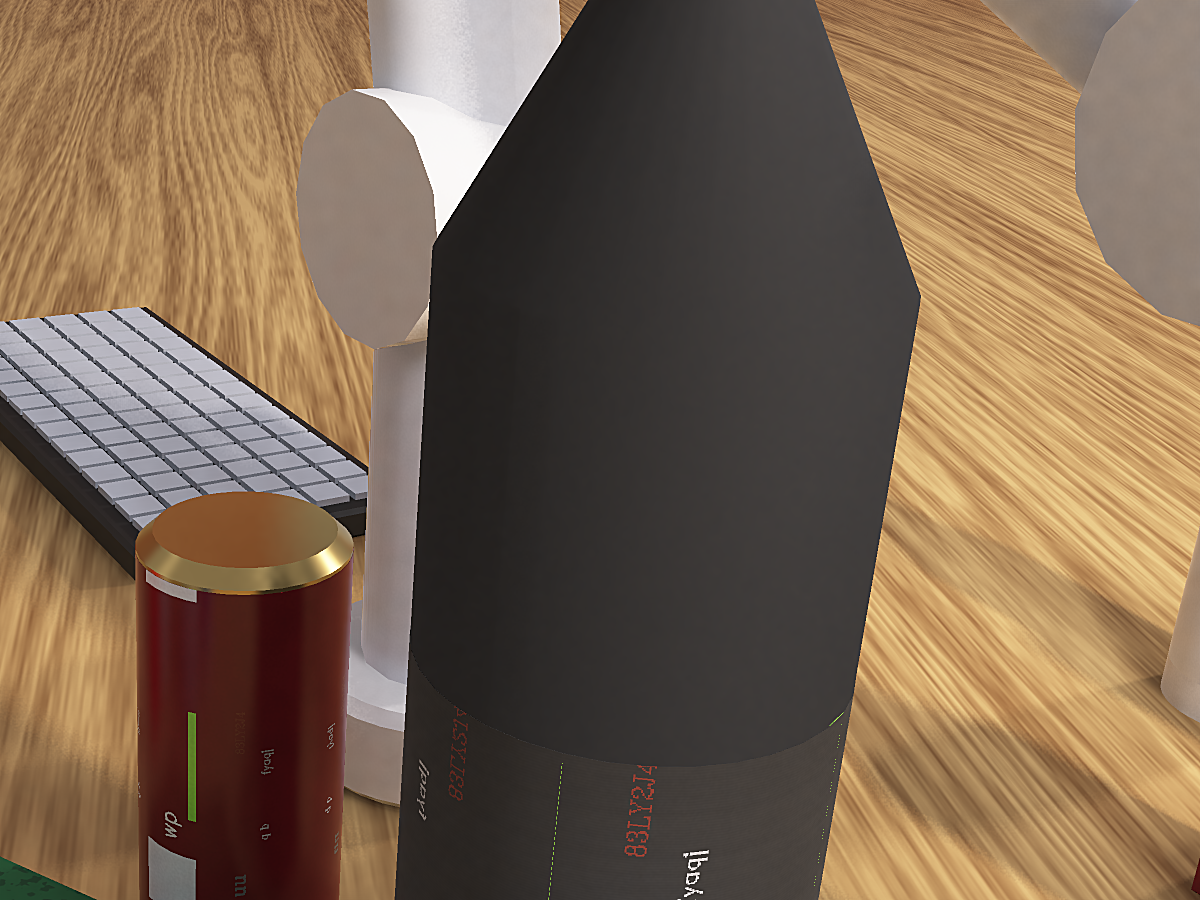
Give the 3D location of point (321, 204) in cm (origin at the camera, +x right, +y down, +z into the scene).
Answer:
(-8.4, -7.4, 49.6)

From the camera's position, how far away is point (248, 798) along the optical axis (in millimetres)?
406

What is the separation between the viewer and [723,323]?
25.7 centimetres

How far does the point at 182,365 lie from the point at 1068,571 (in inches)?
17.90

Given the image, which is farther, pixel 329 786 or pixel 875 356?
pixel 329 786

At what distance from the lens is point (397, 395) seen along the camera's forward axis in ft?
1.66

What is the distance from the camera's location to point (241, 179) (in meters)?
1.31

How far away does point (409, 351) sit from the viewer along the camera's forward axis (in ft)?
1.63

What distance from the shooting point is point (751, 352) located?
25.8cm

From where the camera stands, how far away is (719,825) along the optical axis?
293 millimetres

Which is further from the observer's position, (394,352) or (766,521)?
(394,352)

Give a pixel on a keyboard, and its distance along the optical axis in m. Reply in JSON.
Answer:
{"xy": [154, 426], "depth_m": 0.771}

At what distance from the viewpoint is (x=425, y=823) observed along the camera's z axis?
31.3 cm

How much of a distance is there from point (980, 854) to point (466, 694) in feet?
0.99

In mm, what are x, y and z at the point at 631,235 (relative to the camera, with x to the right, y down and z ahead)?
(5, -34, 259)

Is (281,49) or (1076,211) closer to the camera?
(1076,211)

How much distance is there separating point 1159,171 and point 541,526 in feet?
0.51

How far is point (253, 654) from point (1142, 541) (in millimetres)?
533
